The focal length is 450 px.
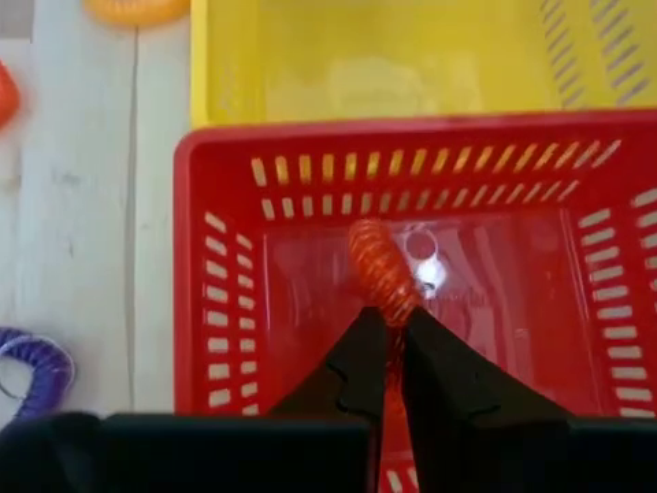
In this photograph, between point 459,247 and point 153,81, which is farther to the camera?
point 153,81

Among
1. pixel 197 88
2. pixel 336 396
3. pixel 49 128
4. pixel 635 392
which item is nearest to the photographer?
pixel 336 396

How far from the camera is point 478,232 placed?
17.3 centimetres

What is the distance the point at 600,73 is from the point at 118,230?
0.192 metres

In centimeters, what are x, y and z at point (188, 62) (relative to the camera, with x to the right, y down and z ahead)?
(-6.0, -7.9, 19.4)

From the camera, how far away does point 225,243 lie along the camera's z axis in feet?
0.445

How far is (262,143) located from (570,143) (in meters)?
0.093

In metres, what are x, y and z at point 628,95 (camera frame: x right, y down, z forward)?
(0.105, -0.053, 0.150)

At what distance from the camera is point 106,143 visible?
18.4 cm

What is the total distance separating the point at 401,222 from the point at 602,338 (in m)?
0.086

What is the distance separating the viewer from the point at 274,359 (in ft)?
0.522

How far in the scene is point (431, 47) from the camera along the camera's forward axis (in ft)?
0.647

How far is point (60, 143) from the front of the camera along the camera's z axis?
0.601ft

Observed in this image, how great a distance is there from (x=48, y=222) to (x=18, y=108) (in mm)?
52

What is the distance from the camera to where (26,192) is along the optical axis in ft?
0.583

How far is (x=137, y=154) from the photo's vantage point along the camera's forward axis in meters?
0.183

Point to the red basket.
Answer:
(218,247)

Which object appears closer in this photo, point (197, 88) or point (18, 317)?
point (197, 88)
